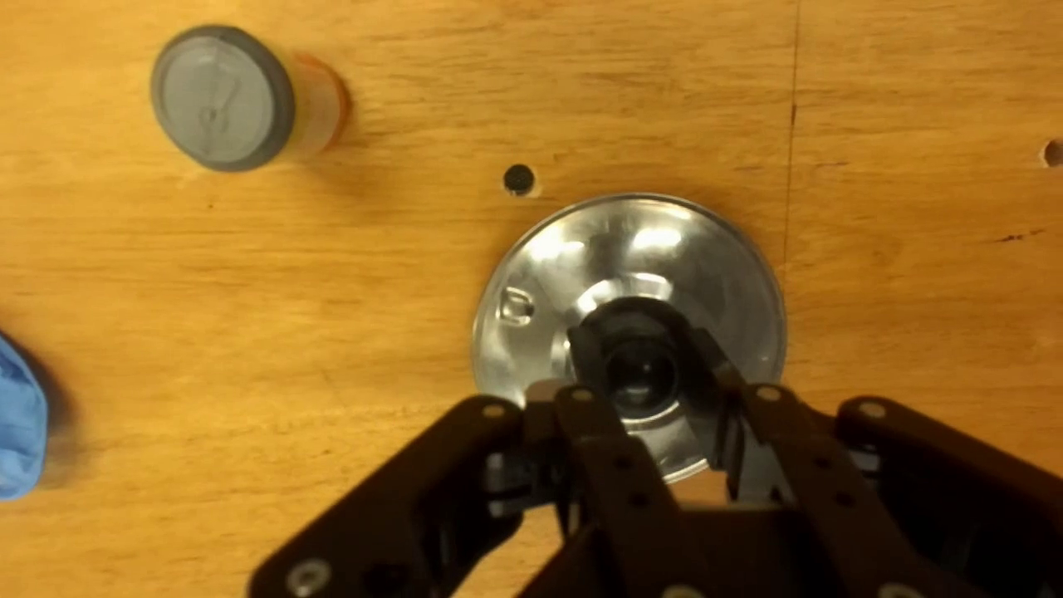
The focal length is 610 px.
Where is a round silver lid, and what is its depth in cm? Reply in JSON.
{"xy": [636, 243], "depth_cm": 17.1}
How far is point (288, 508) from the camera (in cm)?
20.5
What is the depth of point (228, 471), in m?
0.201
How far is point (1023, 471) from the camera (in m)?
0.102
